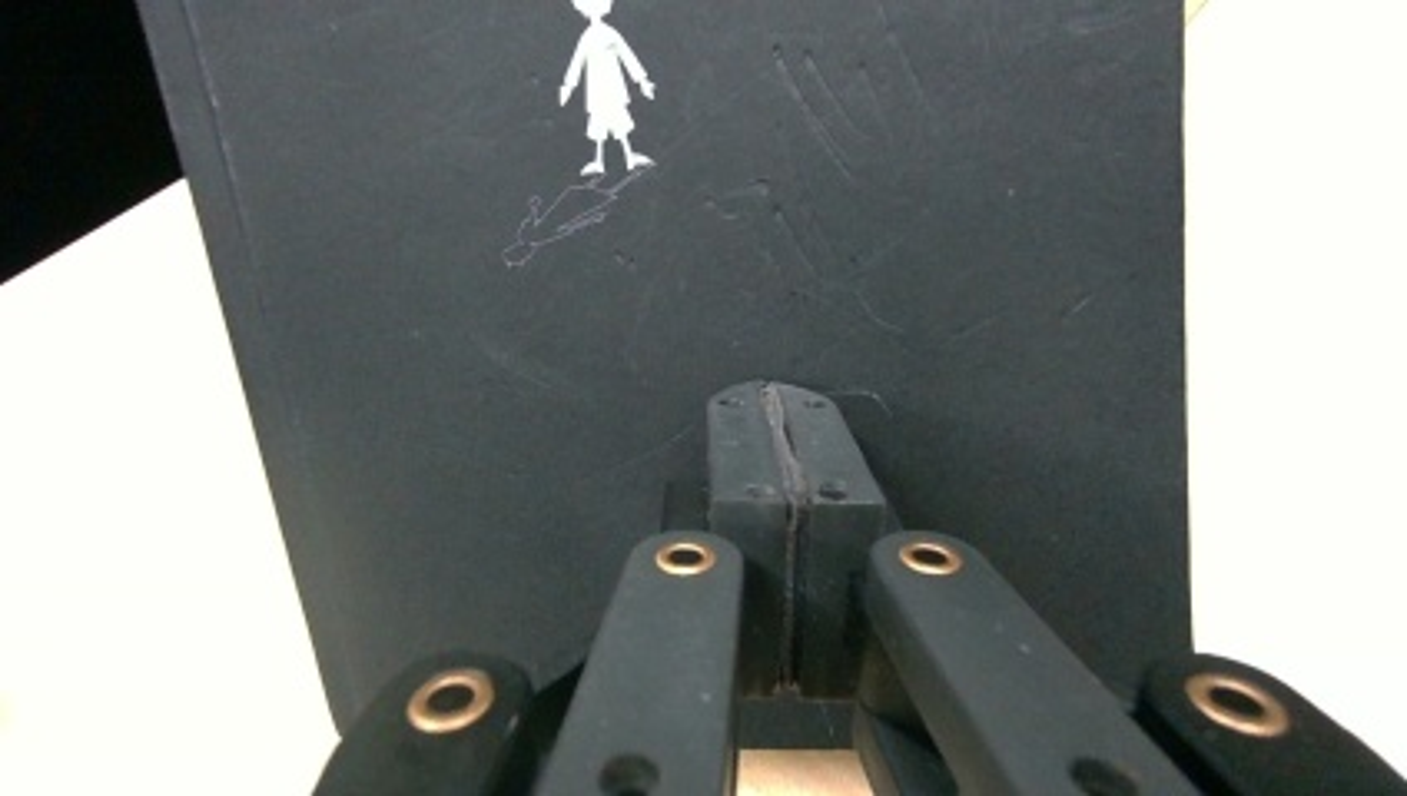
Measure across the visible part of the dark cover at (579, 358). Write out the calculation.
Real size ≈ 15.5 cm
Endpoints: (241, 363), (1180, 351)
Size in the image = √((1180 - 241)² + (363 - 351)²) = 939 px
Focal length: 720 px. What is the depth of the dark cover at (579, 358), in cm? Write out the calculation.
Distance = focal length × real size / size in the image = 720 × 15.5 / 939 = 11.9 cm
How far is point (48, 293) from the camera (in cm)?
34.3
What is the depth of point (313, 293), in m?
0.124
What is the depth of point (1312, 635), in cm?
12.8
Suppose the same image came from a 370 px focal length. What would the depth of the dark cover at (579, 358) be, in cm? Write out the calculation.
Distance = focal length × real size / size in the image = 370 × 15.5 / 939 = 6.1 cm
